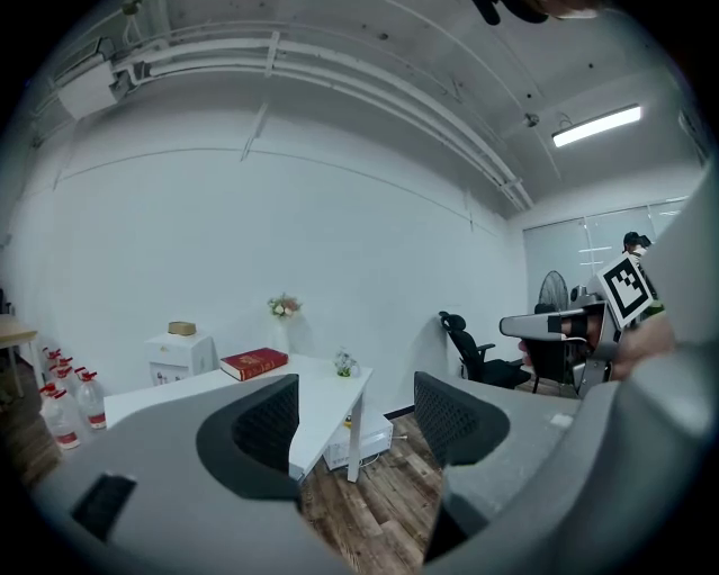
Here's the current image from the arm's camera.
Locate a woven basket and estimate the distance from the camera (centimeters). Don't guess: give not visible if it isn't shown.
not visible
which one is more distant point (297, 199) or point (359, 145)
Point (359, 145)
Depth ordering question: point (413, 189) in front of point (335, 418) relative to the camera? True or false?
False
